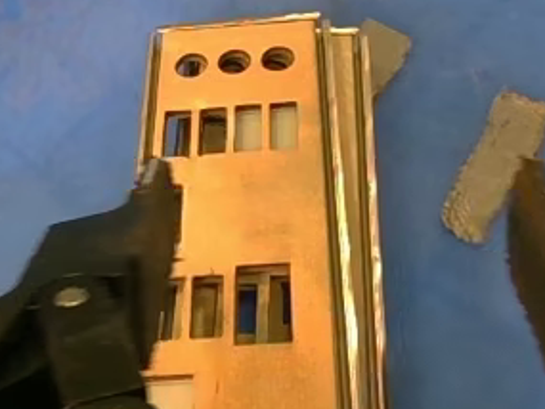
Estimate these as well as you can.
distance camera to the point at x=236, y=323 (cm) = 17.3
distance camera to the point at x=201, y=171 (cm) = 19.5
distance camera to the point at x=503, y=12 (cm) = 23.6
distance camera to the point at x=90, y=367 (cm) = 10.6
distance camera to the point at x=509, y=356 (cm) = 17.8
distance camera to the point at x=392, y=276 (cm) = 19.2
